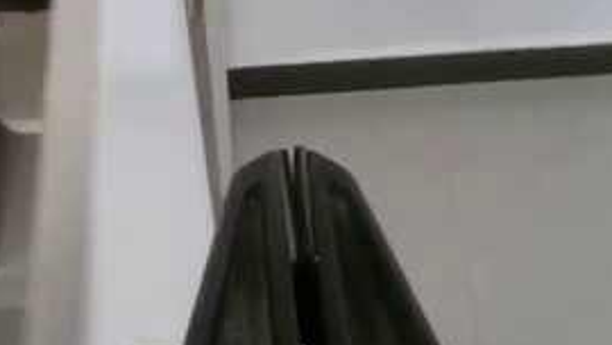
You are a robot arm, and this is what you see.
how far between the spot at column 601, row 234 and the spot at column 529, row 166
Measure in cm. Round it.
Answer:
approximately 13 centimeters
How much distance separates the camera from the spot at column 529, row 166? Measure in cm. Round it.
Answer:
approximately 109 centimeters
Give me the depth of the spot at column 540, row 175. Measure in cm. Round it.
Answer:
approximately 109 centimeters
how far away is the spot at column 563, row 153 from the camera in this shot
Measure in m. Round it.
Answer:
approximately 1.10 meters
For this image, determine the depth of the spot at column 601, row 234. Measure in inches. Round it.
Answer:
approximately 42 inches
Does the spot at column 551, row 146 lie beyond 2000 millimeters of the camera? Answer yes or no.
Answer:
no
